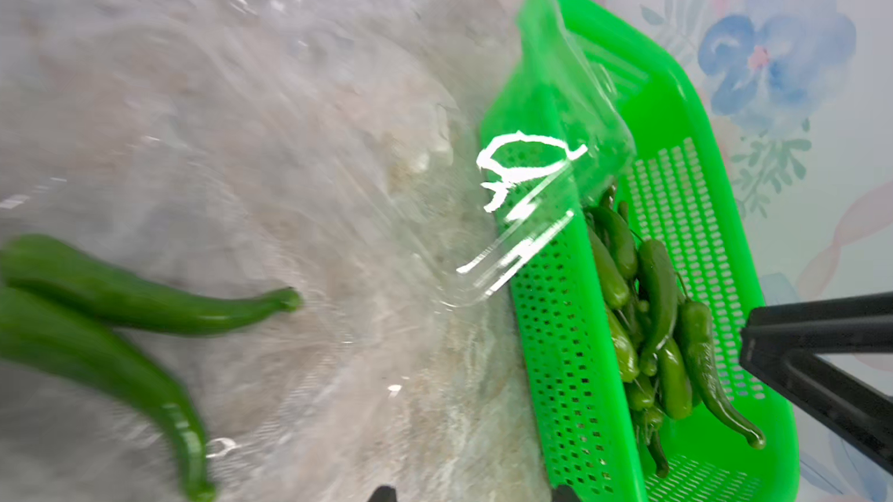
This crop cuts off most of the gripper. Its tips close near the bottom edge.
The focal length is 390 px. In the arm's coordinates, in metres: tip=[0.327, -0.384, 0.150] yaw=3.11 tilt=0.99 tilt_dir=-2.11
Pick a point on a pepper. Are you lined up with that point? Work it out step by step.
Pepper: at (694, 334)
Spot straight below the gripper: (315, 465)
Gap right in the picture: about 0.226 m
Gap up in the picture: about 0.076 m
Picture right, in the arm's axes = (cos(yaw), sin(yaw)) = (cos(3.11), sin(3.11)) = (-1.000, 0.032)
Picture up, in the arm's axes = (-sin(yaw), cos(yaw)) = (-0.032, -1.000)
Move = gap right * picture right + gap up * picture up = 0.226 * (-1.000, 0.032) + 0.076 * (-0.032, -1.000) = (-0.228, -0.069) m
Goal = tip + move = (0.327, -0.384) + (-0.228, -0.069) = (0.099, -0.453) m
Length of the move = sqrt((-0.228)^2 + (-0.069)^2) = 0.238 m
Lined up (within 0.02 m)? 0.238 >= 0.02, so no
